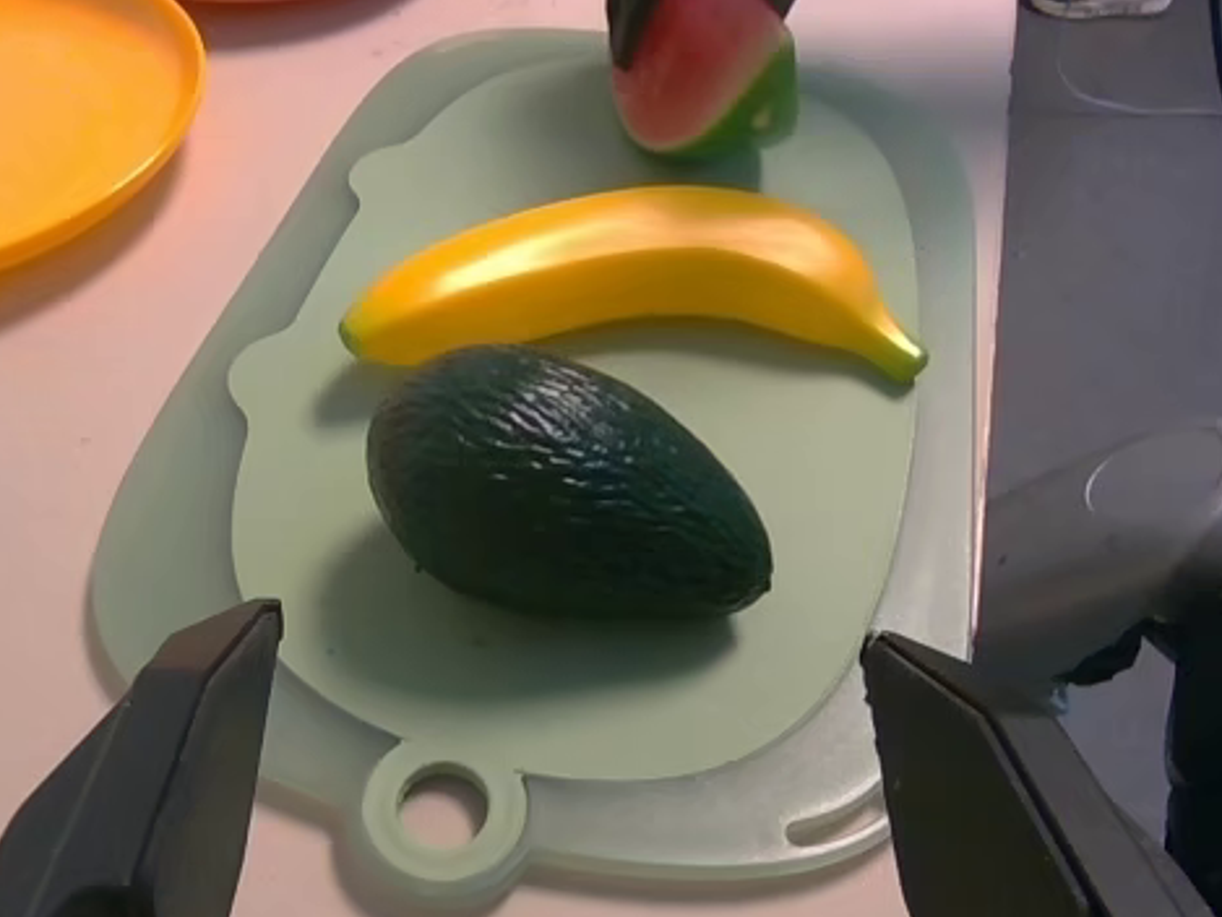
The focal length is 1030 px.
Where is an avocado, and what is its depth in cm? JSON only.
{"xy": [566, 483], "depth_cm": 20.7}
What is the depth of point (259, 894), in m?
0.21
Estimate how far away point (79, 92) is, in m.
0.37
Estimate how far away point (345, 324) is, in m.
0.27
